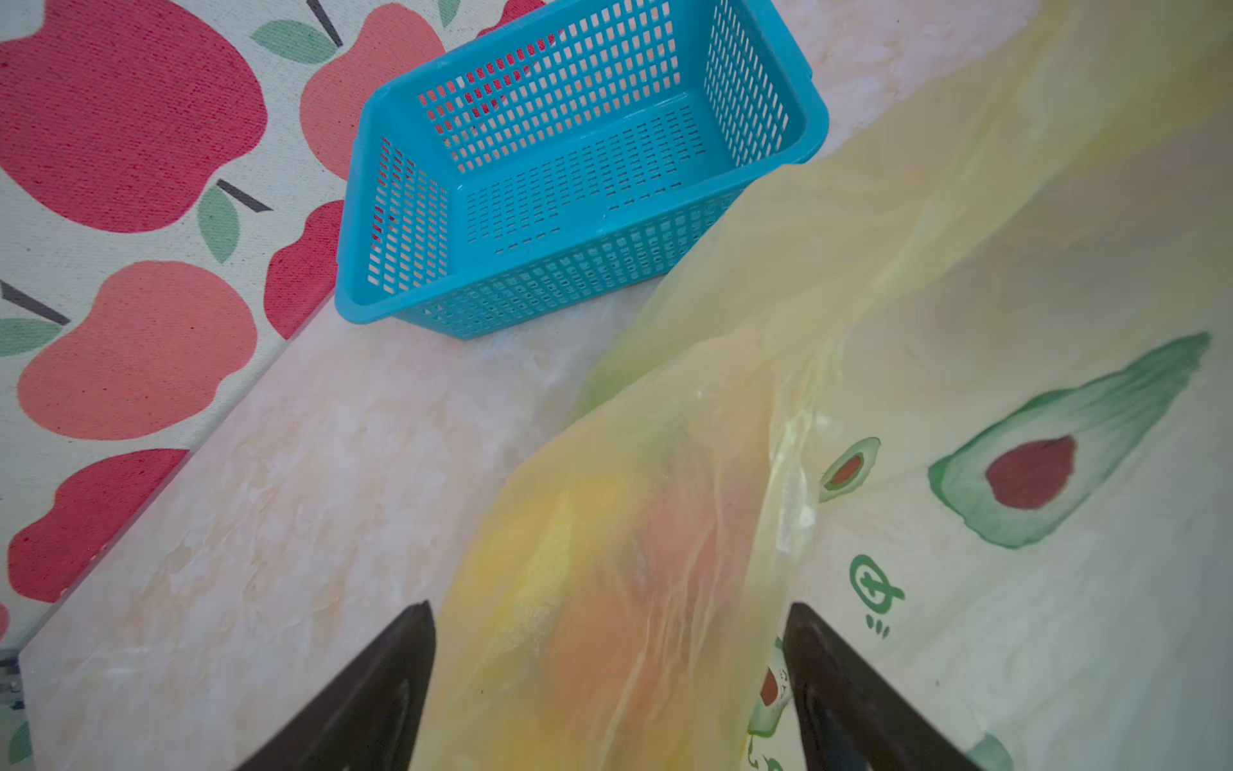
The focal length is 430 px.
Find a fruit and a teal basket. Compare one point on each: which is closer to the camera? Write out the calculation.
Fruit: pixel (130, 94), depth ≈ 34.8 cm
Teal basket: pixel (559, 153), depth ≈ 46.5 cm
Depths: 34.8 < 46.5
Closer: fruit
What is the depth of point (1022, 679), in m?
0.22
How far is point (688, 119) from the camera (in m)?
0.43
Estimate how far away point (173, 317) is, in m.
0.43
